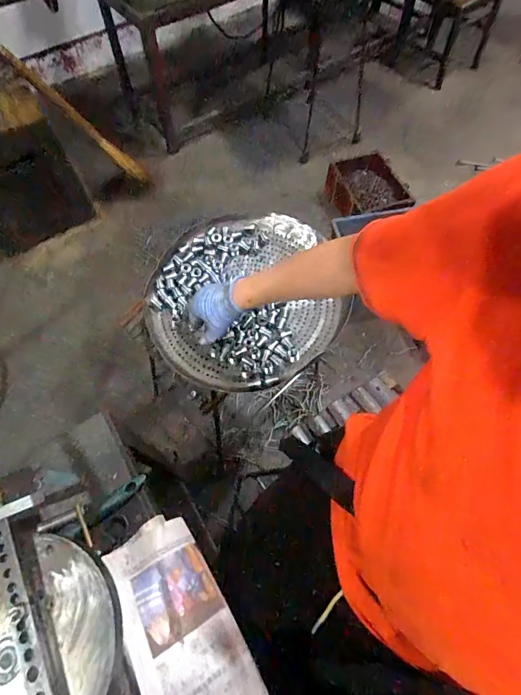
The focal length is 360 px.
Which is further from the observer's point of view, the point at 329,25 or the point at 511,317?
the point at 329,25

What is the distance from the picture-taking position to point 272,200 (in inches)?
74.60

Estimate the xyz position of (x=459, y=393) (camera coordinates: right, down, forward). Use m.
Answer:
(0.131, 0.027, 0.254)

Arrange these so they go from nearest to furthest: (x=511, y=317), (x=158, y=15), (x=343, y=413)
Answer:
(x=511, y=317) < (x=343, y=413) < (x=158, y=15)

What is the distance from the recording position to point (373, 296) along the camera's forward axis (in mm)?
359

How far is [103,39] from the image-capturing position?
2.01m

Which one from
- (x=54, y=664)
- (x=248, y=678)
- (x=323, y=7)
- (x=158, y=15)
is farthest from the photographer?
(x=158, y=15)

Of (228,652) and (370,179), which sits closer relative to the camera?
(228,652)

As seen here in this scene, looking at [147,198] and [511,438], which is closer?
[511,438]

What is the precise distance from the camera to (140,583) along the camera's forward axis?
46.3cm

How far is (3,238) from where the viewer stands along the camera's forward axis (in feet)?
4.73

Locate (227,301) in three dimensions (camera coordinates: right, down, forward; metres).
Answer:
(-0.055, -0.080, 0.572)

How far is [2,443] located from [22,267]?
775mm

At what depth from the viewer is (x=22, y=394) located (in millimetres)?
1314

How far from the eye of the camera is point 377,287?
1.144ft

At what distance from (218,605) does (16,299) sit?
1492mm

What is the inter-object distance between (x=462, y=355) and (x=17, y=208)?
172.4 centimetres

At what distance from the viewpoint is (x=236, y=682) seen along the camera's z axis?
0.44 metres

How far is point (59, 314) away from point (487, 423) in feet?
4.95

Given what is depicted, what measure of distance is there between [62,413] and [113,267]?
0.64m

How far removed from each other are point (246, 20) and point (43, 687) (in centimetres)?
268.2

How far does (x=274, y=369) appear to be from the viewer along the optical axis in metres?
0.64

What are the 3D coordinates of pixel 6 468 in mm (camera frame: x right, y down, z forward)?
(-854, 391, 1203)
